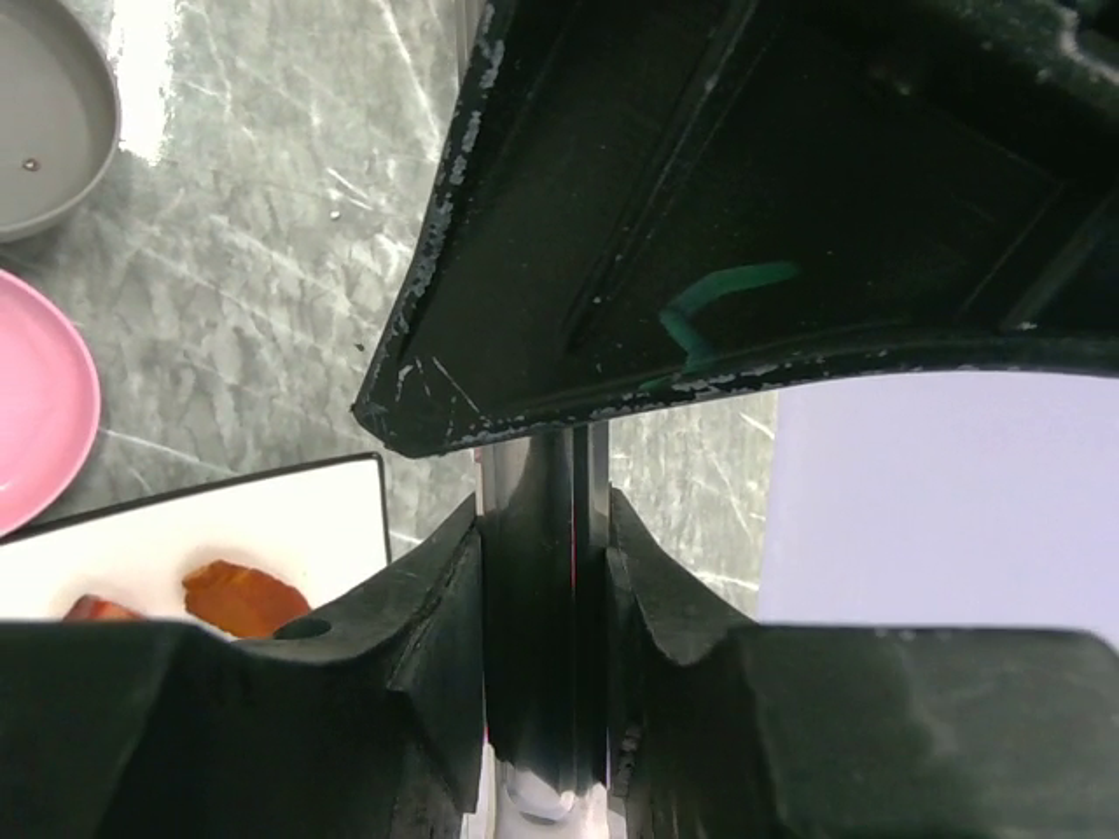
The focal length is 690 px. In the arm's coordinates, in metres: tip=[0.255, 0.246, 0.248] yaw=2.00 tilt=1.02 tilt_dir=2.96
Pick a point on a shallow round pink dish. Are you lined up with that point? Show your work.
Shallow round pink dish: at (48, 374)
Spot straight below the gripper: (221, 414)
Gap right in the image: about -0.067 m
Gap up in the image: about 0.022 m
Image right, in the arm's axes = (cos(yaw), sin(yaw)) = (cos(2.00), sin(2.00)) = (-0.416, 0.909)
Image up, in the arm's axes = (-sin(yaw), cos(yaw)) = (-0.909, -0.416)
Move = gap right * image right + gap up * image up = -0.067 * (-0.416, 0.909) + 0.022 * (-0.909, -0.416) = (0.008, -0.070) m
Goal = tip + move = (0.255, 0.246) + (0.008, -0.070) = (0.263, 0.176) m
Length of the move = sqrt(0.008^2 + (-0.070)^2) = 0.070 m
Lined up (within 0.02 m)? 0.070 >= 0.02, so no
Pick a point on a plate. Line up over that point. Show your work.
Plate: at (305, 525)
Spot straight below the gripper: (221, 414)
Gap right in the image: about 0.031 m
Gap up in the image: about -0.056 m
Image right, in the arm's axes = (cos(yaw), sin(yaw)) = (cos(2.00), sin(2.00)) = (-0.416, 0.909)
Image up, in the arm's axes = (-sin(yaw), cos(yaw)) = (-0.909, -0.416)
Move = gap right * image right + gap up * image up = 0.031 * (-0.416, 0.909) + (-0.056) * (-0.909, -0.416) = (0.038, 0.051) m
Goal = tip + move = (0.255, 0.246) + (0.038, 0.051) = (0.293, 0.297) m
Length of the move = sqrt(0.038^2 + 0.051^2) = 0.064 m
Lined up to begin with (within 0.02 m)? 0.064 >= 0.02, so no
